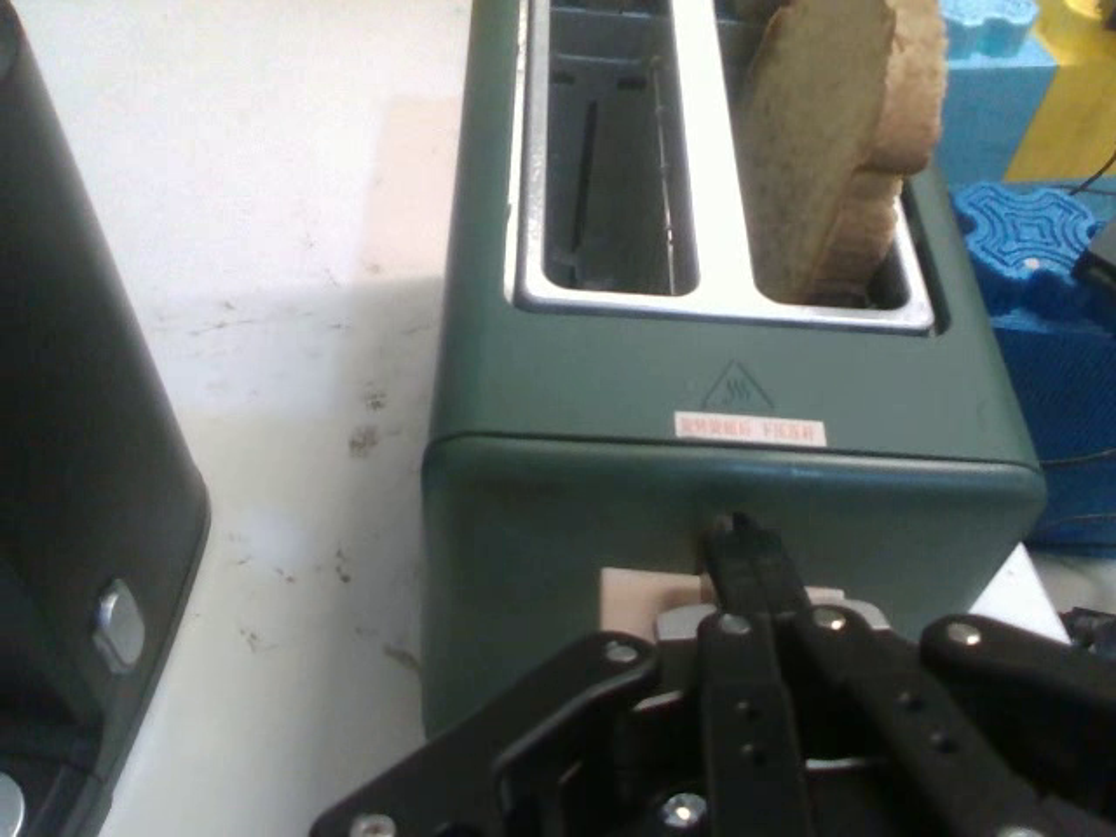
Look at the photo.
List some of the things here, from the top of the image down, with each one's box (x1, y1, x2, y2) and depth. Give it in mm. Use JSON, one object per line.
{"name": "bread slice", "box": [734, 0, 945, 303], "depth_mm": 260}
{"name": "yellow foam block", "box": [1004, 0, 1116, 181], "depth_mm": 1206}
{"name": "green toaster", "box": [422, 0, 1045, 732], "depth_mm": 217}
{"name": "blue foam block", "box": [936, 37, 1057, 187], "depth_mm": 1156}
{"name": "blue foam block", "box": [954, 183, 1116, 555], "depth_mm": 865}

